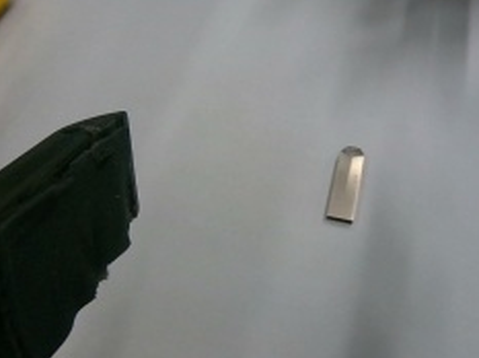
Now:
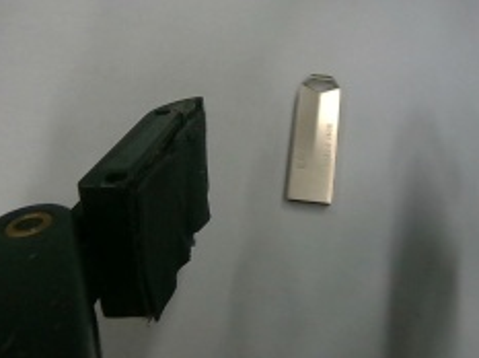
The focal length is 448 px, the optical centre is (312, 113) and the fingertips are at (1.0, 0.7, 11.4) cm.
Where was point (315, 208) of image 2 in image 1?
[343, 224]
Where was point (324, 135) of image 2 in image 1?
[352, 181]
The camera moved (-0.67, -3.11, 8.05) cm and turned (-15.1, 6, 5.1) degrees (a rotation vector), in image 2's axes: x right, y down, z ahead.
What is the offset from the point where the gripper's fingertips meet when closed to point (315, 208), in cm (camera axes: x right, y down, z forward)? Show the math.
Match in image 1: (343, 224)
Lens distortion: small
Corrected for the turn = (343, 224) rotated by (15.1, -6, -5.1) degrees = (300, 103)
Shift in y = 103 - 208 = -105 px
Pixels from centre = 103 - 113 = -10 px
Depth = (focal length * move down - pixels from centre * move ahead) / shift = (448 * (-3.11) - (-10) * 8.05) / (-105) = (-1393.28 - (-80.5)) / (-105) = -1312.78 / (-105) = 12.5 cm
Right of the camera = (x - centre x) * depth / focal length = (315 - 312) * 12.5 / 448 = 0.1 cm
Down from the camera = (y - centre y) * depth / focal length = (208 - 113) * 12.5 / 448 = 2.7 cm
From the fingertips = (right, down, depth) - fingertips = (0.1, 2.7, 12.5) - (1.0, 0.7, 11.4) = (-0.9, 2.0, 1.1) cm
Between the fingers? no
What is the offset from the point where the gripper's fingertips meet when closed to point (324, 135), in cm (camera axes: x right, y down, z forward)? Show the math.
Match in image 1: (352, 181)
Lens distortion: small
Corrected for the turn = (352, 181) rotated by (15.1, -6, -5.1) degrees = (305, 61)
Shift in y = 61 - 135 = -74 px
Pixels from centre = 61 - 113 = -52 px
Depth = (focal length * move down - pixels from centre * move ahead) / shift = (448 * (-3.11) - (-52) * 8.05) / (-74) = (-1393.28 - (-418.6)) / (-74) = -974.68 / (-74) = 13.2 cm
Right of the camera = (x - centre x) * depth / focal length = (324 - 312) * 13.2 / 448 = 0.4 cm
Down from the camera = (y - centre y) * depth / focal length = (135 - 113) * 13.2 / 448 = 0.6 cm
From the fingertips = (right, down, depth) - fingertips = (0.4, 0.6, 13.2) - (1.0, 0.7, 11.4) = (-0.6, -0.1, 1.8) cm
Between the fingers? no
